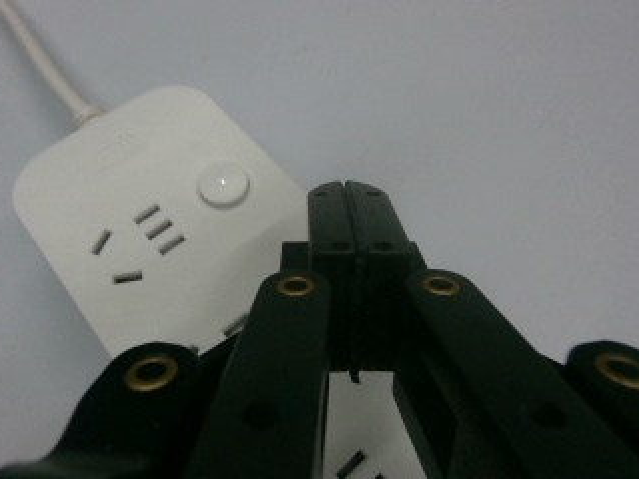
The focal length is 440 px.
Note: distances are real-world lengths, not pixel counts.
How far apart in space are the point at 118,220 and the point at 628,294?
6.53 inches

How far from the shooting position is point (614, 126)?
0.18 metres

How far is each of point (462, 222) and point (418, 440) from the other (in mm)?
100

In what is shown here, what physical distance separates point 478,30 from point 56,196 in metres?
0.19

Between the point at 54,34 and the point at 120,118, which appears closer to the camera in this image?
the point at 120,118

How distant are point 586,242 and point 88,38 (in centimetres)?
22.6

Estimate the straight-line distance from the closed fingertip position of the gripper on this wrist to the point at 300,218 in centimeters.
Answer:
1.9

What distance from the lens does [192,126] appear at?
137 mm

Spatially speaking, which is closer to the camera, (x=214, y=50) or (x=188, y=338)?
(x=188, y=338)

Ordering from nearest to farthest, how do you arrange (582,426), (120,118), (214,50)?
(582,426) → (120,118) → (214,50)

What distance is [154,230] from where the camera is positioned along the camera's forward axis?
121 millimetres

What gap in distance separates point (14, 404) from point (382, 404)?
0.362 feet

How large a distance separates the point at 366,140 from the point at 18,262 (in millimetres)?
134

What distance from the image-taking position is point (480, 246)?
0.15 metres

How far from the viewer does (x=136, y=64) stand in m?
0.19

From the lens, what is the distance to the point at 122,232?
120 mm

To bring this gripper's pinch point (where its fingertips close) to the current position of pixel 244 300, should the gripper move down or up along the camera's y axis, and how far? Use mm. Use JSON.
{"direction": "down", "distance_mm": 21}

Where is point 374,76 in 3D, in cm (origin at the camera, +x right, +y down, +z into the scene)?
(2.4, -7.1, 18.9)

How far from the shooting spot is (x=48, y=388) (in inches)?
5.13

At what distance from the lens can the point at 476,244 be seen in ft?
0.51

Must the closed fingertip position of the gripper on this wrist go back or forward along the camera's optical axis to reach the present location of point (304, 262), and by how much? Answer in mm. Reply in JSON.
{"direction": "back", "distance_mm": 18}

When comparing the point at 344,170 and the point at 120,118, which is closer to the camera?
the point at 120,118

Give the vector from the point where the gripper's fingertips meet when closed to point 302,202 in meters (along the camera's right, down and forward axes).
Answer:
(-0.008, -0.006, 0.019)

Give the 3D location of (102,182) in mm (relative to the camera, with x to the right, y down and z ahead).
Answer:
(-64, -17, 127)

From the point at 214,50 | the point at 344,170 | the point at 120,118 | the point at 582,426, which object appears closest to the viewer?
the point at 582,426

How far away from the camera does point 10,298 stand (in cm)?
14.2

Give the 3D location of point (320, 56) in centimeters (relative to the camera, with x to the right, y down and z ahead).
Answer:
(0.0, -8.2, 19.3)
